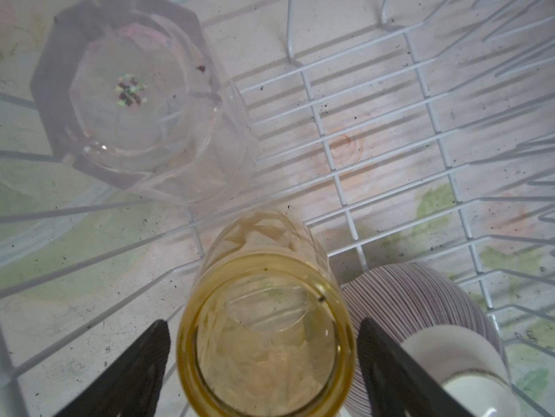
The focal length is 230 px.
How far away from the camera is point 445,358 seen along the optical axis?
0.124 metres

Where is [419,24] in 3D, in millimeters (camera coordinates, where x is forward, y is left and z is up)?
(197, -117, 143)

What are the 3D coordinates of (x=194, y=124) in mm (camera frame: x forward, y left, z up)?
(81, 30, 28)

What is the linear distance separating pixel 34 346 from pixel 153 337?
199 millimetres

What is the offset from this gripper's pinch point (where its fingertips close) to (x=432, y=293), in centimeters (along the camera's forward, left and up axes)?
(5.0, -9.7, 0.1)

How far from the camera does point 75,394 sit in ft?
0.621

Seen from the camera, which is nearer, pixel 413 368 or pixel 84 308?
pixel 413 368

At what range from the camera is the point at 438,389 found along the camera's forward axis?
6.7cm

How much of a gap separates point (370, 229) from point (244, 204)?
0.107 metres

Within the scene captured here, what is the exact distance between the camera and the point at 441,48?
200 millimetres

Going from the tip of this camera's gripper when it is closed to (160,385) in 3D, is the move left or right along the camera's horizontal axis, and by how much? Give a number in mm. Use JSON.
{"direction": "left", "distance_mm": 38}

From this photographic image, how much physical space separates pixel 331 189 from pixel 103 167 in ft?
0.520

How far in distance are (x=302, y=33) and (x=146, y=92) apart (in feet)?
0.536

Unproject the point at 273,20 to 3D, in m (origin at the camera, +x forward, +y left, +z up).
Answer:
(0.190, 0.004, 0.146)

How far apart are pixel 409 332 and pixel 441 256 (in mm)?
98

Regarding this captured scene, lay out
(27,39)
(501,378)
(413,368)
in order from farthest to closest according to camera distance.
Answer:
1. (27,39)
2. (501,378)
3. (413,368)

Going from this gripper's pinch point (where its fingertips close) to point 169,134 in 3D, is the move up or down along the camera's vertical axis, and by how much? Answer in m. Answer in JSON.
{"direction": "up", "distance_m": 0.073}

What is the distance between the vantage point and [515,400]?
12.0 cm

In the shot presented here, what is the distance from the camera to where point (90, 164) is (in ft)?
0.256

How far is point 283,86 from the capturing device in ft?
0.631

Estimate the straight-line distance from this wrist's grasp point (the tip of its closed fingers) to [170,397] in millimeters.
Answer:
163

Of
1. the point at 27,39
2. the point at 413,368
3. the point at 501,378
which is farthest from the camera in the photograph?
the point at 27,39

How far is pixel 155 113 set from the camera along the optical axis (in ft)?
0.265

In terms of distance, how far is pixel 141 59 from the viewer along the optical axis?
79 millimetres

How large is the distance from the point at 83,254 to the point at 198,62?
19.1 cm

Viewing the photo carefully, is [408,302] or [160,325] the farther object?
[408,302]
